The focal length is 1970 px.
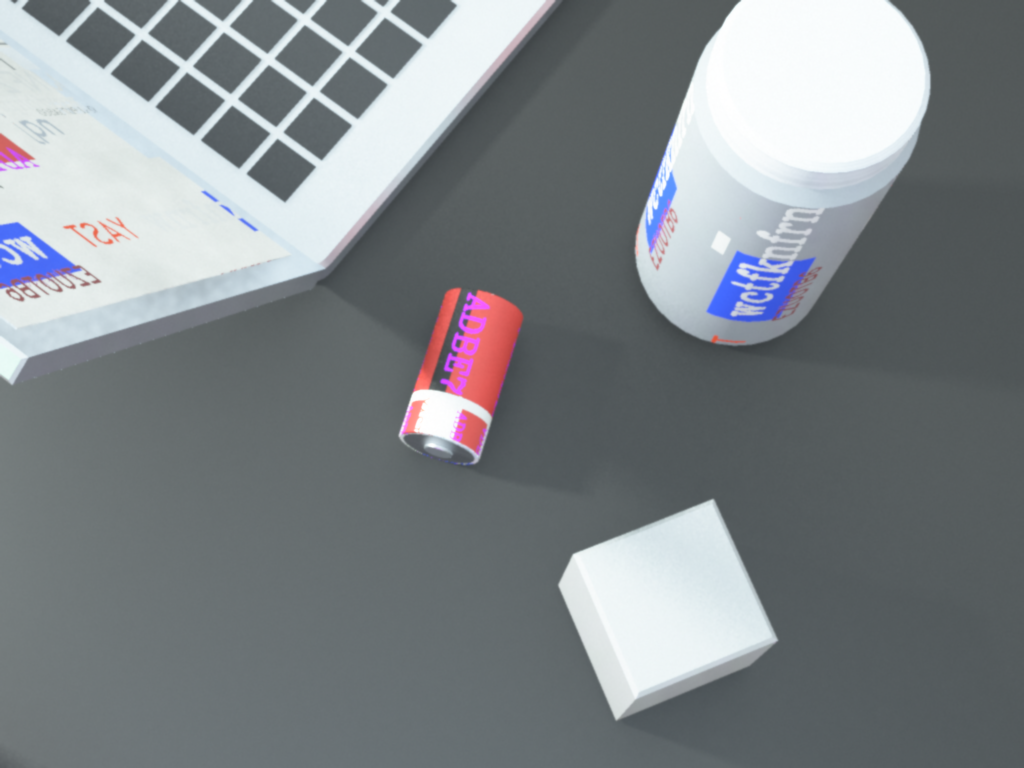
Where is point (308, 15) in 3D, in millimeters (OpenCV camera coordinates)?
(-68, -123, 659)

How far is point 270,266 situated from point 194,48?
9.4 cm

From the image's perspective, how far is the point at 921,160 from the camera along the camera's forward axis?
674 mm

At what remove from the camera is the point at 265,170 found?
64.0cm

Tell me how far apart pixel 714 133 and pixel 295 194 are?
0.535 feet

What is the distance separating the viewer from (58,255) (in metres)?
0.51

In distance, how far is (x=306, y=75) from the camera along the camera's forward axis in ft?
2.14

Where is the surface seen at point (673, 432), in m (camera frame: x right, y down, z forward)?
(0.052, 0.016, 0.637)

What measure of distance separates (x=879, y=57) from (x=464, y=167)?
0.578 feet

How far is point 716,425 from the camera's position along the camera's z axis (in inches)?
25.16

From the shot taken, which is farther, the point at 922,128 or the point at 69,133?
the point at 922,128

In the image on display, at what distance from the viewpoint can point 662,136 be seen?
66.9cm

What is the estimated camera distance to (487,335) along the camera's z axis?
615 millimetres

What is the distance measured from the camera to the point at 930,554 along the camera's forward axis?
63.1 cm

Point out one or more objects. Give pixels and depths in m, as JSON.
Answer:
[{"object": "battery", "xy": [461, 376], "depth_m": 0.610}]

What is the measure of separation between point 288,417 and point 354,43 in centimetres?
12.9

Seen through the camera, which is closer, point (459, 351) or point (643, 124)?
point (459, 351)

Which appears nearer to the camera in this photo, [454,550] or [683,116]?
[683,116]
